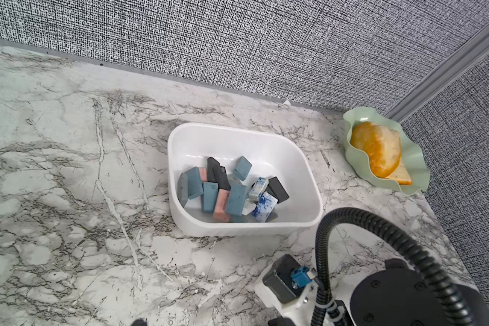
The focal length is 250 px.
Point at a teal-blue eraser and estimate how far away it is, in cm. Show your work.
Location: (194, 174)
Edges: (193, 168), (195, 197)
Span in the image = sqrt((195 - 193)^2 + (197 - 168)^2) = 29 px
Actual span ≈ 4.4 cm
Distance = focal length * actual span / span in the image = 250 * 4.4 / 29 = 37.9 cm
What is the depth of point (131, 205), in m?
0.354
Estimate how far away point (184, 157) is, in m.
0.417
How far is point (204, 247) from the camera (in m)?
0.360
